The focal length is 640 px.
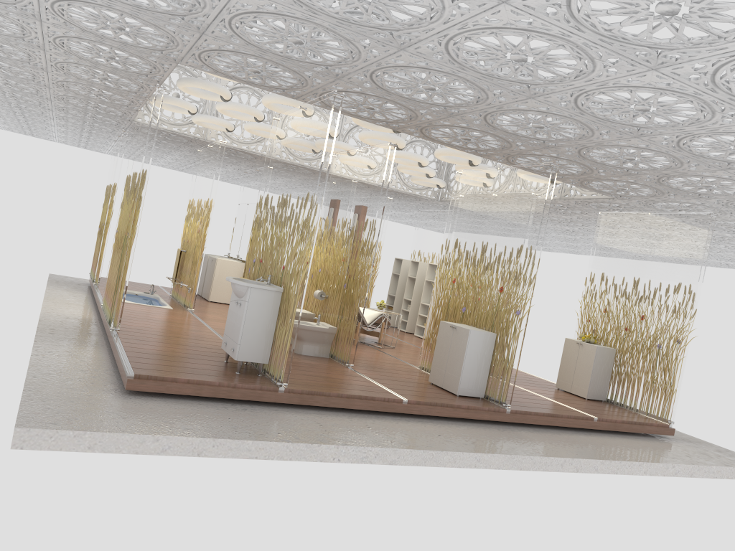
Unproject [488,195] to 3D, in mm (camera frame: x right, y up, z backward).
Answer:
(1423, 941, -7488)

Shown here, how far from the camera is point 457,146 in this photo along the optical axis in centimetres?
761

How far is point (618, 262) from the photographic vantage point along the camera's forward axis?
28.8ft

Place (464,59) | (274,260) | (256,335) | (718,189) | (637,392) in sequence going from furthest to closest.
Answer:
1. (637,392)
2. (718,189)
3. (274,260)
4. (256,335)
5. (464,59)

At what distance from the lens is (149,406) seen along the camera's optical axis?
476 cm

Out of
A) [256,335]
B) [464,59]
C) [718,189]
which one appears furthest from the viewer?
[718,189]

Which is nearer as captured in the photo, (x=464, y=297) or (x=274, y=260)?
(x=274, y=260)

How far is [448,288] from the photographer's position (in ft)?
25.9

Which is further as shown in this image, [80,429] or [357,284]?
[357,284]

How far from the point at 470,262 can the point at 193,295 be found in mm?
4317

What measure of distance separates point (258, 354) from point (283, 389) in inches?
17.9

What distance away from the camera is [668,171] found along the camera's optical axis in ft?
22.4

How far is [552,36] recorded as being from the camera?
3.93 m

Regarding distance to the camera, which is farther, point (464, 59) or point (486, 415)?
point (486, 415)

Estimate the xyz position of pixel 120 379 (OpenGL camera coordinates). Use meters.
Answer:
(-2.10, -0.88, -5.39)

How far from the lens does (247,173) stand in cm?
1278

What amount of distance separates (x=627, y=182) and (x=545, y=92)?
3286 mm

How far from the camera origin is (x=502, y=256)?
7.07 metres

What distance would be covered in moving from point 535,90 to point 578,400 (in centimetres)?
465

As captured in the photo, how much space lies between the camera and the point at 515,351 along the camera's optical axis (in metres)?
6.61

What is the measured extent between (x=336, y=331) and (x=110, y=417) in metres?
3.58

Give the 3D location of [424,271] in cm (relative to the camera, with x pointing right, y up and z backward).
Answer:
(116, 8, -1294)

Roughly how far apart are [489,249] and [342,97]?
2.71 meters
